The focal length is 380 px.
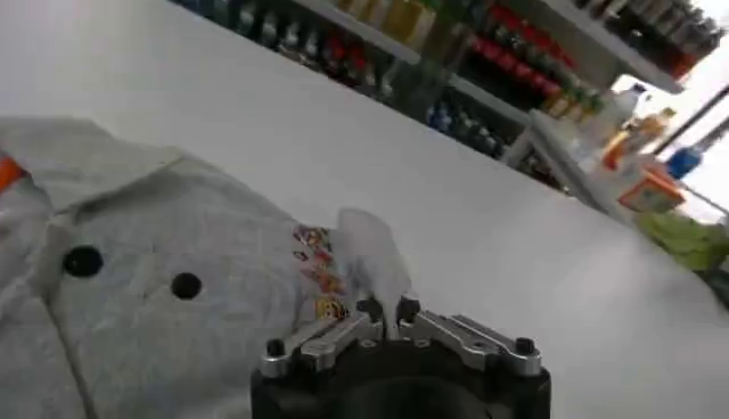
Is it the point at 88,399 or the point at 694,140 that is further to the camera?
the point at 694,140

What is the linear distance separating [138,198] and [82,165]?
34 mm

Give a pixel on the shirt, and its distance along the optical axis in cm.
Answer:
(171, 251), 21.5 cm

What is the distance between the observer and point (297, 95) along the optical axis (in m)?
0.453

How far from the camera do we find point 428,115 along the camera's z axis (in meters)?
1.389

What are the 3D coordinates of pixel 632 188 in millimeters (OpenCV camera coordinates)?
(649, -63, 906)

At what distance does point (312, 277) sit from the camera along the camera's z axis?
9.51 inches

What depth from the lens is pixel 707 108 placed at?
1.307 metres

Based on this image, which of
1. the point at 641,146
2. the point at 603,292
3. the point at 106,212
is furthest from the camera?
the point at 641,146

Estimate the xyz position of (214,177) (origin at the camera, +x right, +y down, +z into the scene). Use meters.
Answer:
(-0.106, -0.026, 0.263)

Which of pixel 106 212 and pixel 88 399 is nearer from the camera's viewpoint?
pixel 88 399

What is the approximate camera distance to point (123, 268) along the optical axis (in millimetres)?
196

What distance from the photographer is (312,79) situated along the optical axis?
1.653ft

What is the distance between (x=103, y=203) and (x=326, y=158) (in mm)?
210

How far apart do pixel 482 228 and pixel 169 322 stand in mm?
356

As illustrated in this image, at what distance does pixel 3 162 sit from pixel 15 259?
0.068 m

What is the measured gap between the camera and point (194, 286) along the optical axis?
0.205 m

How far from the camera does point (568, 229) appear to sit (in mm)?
594
